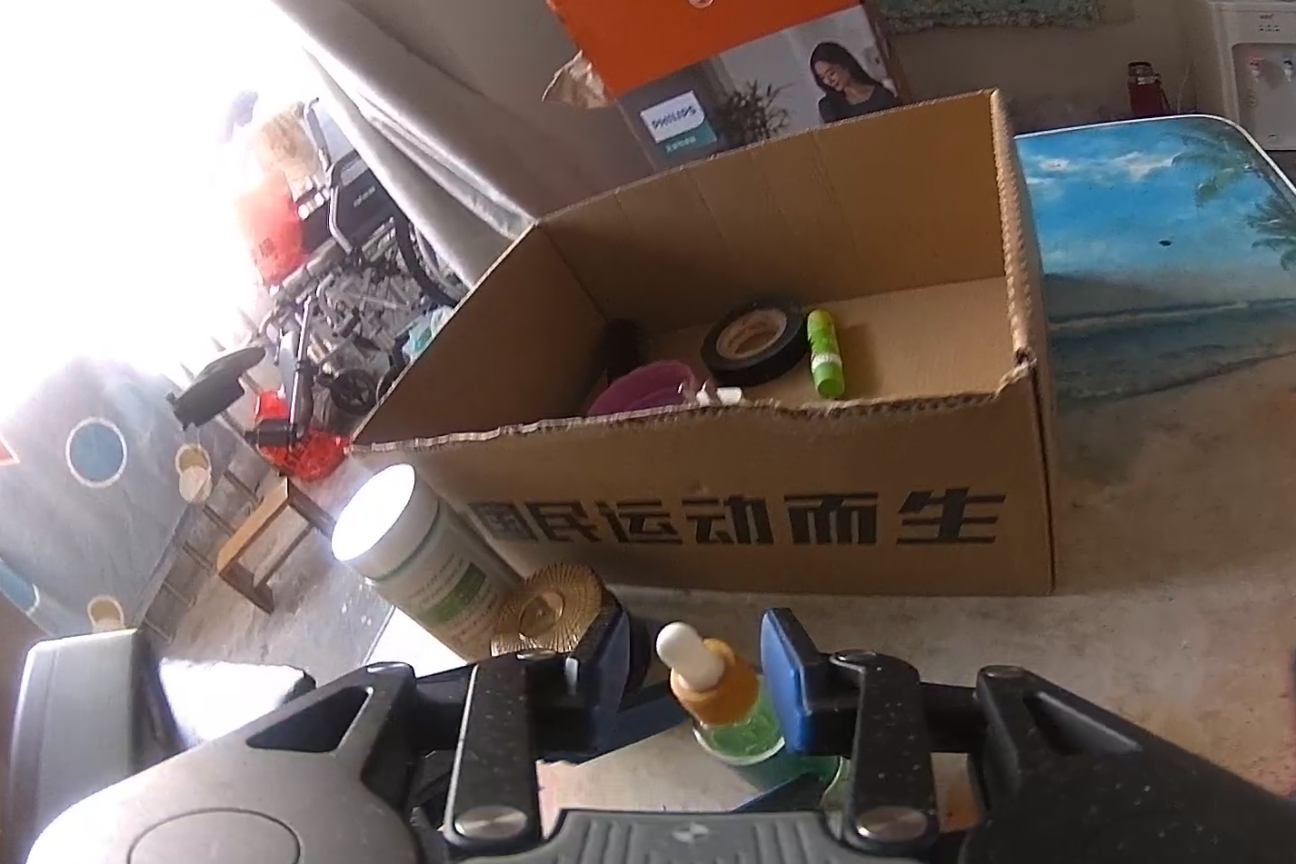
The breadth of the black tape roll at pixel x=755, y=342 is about 66 millimeters.
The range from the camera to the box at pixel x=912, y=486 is 204 millimeters.
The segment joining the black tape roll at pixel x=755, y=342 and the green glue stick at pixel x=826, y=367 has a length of 81 millimeters.
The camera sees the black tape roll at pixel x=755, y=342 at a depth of 429 millimeters.
